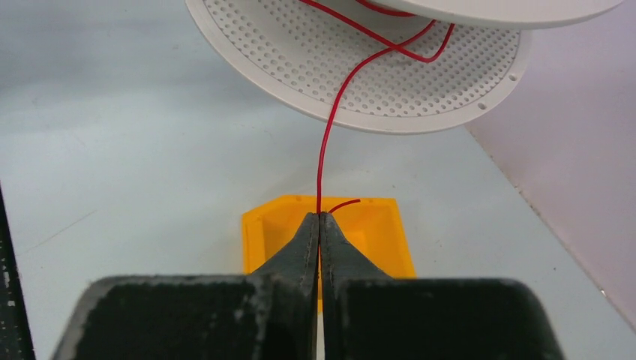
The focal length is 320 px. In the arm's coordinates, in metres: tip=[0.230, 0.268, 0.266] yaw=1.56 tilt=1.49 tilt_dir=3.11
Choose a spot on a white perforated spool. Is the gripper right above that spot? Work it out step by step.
White perforated spool: pixel (295, 50)
Going straight down, the gripper lands at: (251, 322)
Offset right in the image ~ -0.024 m (as if seen from straight overhead; perspective puts the point's pixel right of the landing spot)
Offset up in the image ~ 0.069 m
Image right, in the arm's axes = (cos(yaw), sin(yaw)) = (cos(1.56), sin(1.56)) = (0.011, 1.000)
Image up, in the arm's axes = (-sin(yaw), cos(yaw)) = (-1.000, 0.011)
Move = offset right * image right + offset up * image up = -0.024 * (0.011, 1.000) + 0.069 * (-1.000, 0.011) = (-0.069, -0.023) m
New position = tip + move = (0.230, 0.268) + (-0.069, -0.023) = (0.161, 0.245) m
Length of the move = sqrt((-0.069)**2 + (-0.023)**2) = 0.073 m
Lined up (within 0.02 m)? 0.073 >= 0.02, so no
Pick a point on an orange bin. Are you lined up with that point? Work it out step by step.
Orange bin: pixel (370, 221)
Going straight down, the gripper lands at: (251, 322)
Offset right in the image ~ 0.131 m
Offset up in the image ~ 0.120 m
Image right, in the arm's axes = (cos(yaw), sin(yaw)) = (cos(1.56), sin(1.56)) = (0.011, 1.000)
Image up, in the arm's axes = (-sin(yaw), cos(yaw)) = (-1.000, 0.011)
Move = offset right * image right + offset up * image up = 0.131 * (0.011, 1.000) + 0.120 * (-1.000, 0.011) = (-0.119, 0.132) m
New position = tip + move = (0.230, 0.268) + (-0.119, 0.132) = (0.111, 0.400) m
Length of the move = sqrt((-0.119)**2 + 0.132**2) = 0.178 m
Lined up (within 0.02 m)? 0.178 >= 0.02, so no
